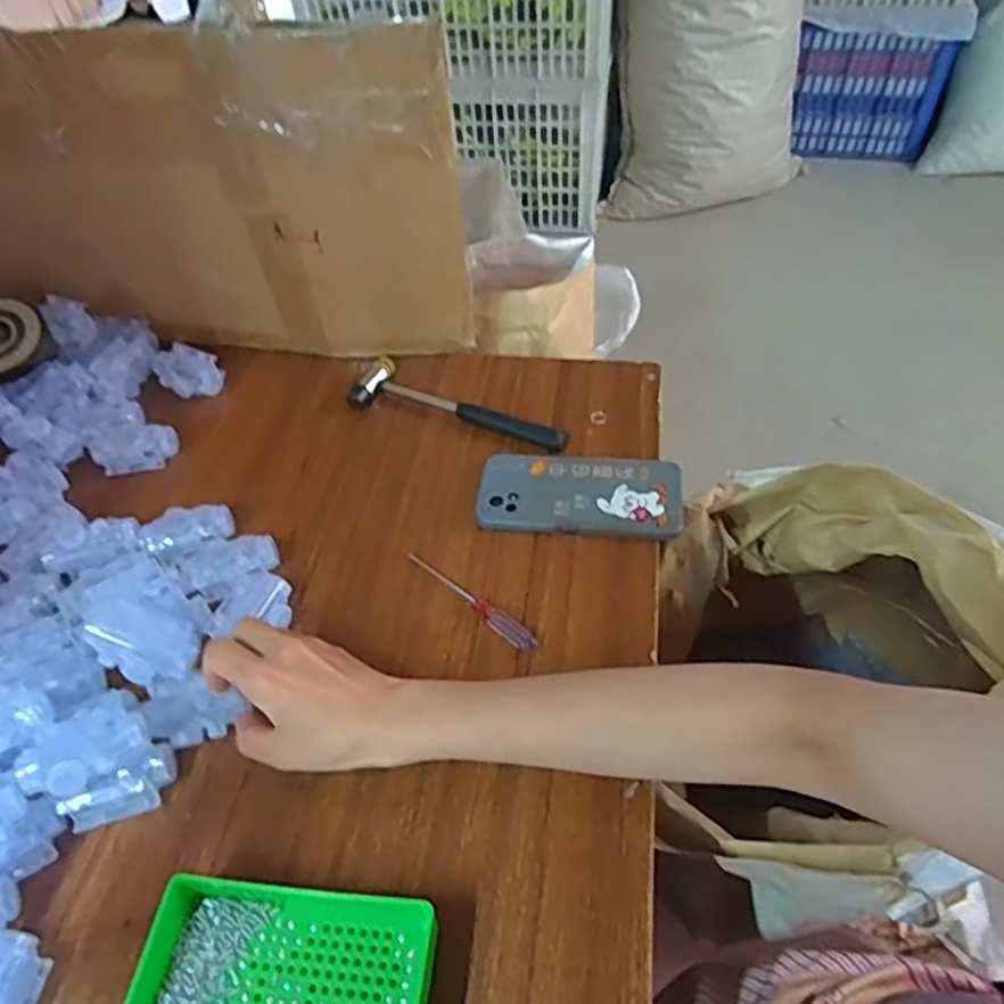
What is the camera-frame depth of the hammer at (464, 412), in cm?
67.4
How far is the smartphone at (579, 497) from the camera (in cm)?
60.4
